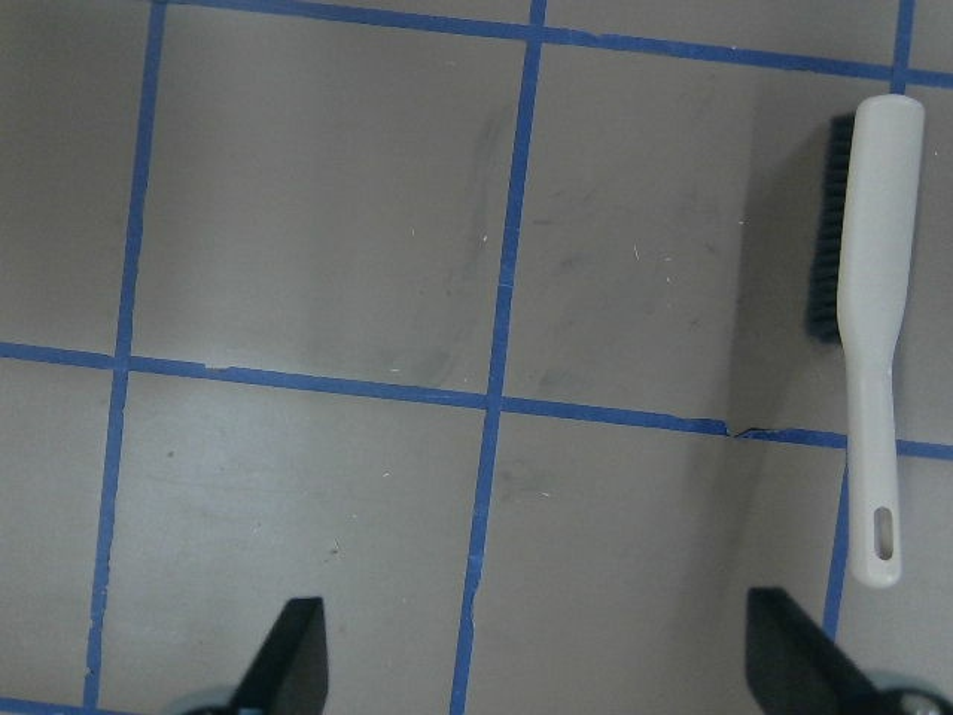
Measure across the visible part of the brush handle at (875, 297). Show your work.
Physical size ~ 27.1 cm
Edges: (861, 581), (886, 96)
Size in the image = sqrt((886 - 861)**2 + (581 - 96)**2) = 486 px
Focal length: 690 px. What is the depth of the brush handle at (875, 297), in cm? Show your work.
Depth = focal length * physical size / size in the image = 690 * 27.1 / 486 = 38.5 cm
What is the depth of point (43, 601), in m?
0.458
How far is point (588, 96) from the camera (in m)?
0.442
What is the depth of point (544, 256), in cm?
44.7
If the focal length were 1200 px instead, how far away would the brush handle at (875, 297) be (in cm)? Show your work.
Depth = focal length * physical size / size in the image = 1200 * 27.1 / 486 = 66.9 cm
